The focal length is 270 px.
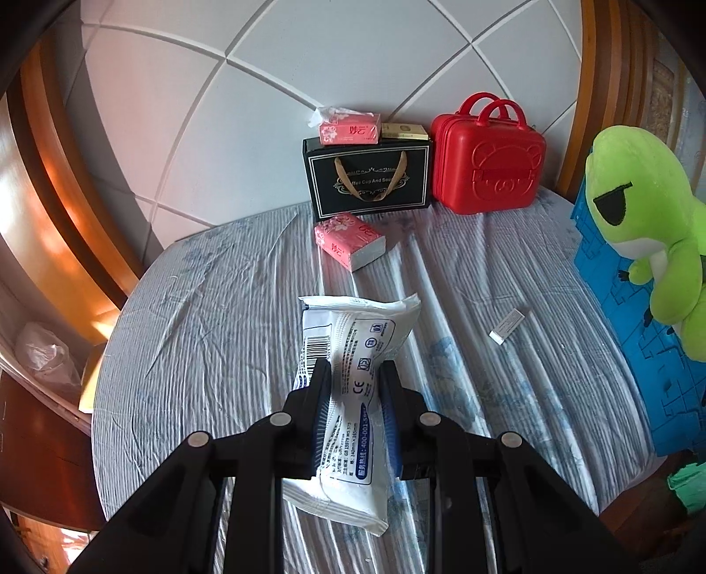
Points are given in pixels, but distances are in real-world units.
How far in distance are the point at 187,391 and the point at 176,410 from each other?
42 mm

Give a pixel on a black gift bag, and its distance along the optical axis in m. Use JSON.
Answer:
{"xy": [369, 181], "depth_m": 0.560}

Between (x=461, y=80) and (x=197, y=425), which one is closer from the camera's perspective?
(x=197, y=425)

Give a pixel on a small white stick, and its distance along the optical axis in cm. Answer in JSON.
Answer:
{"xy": [508, 325], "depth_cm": 39.7}

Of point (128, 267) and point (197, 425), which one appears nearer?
point (197, 425)

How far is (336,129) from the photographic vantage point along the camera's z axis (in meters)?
0.461

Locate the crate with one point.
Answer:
(636, 353)

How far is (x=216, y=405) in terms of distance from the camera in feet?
1.195

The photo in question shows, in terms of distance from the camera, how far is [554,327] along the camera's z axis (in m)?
0.396

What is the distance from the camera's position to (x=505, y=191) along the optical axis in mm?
542

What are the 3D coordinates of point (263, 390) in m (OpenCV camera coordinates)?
(-0.135, 0.138, 0.379)

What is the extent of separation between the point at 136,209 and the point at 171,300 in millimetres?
328

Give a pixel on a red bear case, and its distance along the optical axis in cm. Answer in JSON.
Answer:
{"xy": [486, 161], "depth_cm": 47.5}

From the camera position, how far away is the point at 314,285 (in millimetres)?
501

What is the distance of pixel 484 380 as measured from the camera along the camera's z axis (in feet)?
1.178

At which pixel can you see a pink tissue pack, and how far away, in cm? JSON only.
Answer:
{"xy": [349, 241], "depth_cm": 49.0}

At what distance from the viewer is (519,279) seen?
1.550ft

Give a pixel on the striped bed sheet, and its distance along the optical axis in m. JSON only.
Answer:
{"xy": [212, 318], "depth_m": 0.473}

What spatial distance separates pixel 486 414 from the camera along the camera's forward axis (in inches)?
12.85

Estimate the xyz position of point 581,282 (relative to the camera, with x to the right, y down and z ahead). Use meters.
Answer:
(0.518, -0.037, 0.452)

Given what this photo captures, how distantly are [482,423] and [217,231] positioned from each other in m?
0.738

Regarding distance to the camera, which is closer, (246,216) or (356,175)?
(356,175)

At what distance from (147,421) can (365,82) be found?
32.81 inches
